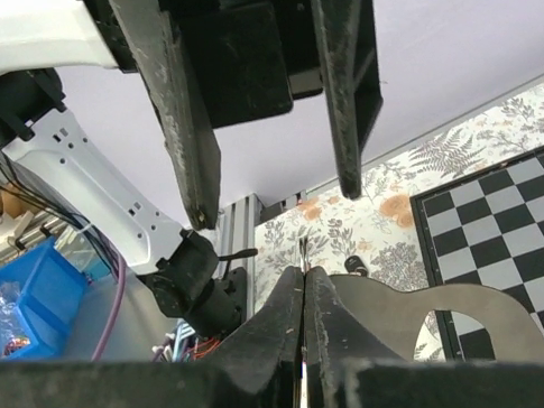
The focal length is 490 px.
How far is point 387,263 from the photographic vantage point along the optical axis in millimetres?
580

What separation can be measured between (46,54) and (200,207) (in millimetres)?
281

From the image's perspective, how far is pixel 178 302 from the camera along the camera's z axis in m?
0.576

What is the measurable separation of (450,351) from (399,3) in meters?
0.540

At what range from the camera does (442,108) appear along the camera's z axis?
82.8 cm

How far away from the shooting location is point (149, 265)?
549 millimetres

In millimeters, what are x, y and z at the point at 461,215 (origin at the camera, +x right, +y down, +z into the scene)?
(219, 14, 545)

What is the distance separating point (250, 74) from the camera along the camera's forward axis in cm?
20.9

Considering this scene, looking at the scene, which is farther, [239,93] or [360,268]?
[360,268]

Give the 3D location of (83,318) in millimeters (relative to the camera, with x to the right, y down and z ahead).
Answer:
(-335, 206, 885)

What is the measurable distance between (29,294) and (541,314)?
2.510 ft

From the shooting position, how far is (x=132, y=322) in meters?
0.795

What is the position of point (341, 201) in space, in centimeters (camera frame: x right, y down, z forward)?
(10.8, -0.4, 74.0)

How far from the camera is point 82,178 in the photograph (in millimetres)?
505

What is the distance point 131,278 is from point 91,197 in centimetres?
43.1

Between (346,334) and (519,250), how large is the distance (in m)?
0.441

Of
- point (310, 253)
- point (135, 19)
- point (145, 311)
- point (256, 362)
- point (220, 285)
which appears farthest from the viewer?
point (145, 311)

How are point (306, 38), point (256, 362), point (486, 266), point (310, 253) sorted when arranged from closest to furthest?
point (256, 362) < point (306, 38) < point (486, 266) < point (310, 253)

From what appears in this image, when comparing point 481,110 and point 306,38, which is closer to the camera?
point 306,38

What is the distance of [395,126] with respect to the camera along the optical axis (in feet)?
2.772

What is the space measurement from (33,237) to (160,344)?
34.71 inches

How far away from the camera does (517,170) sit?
0.550 metres
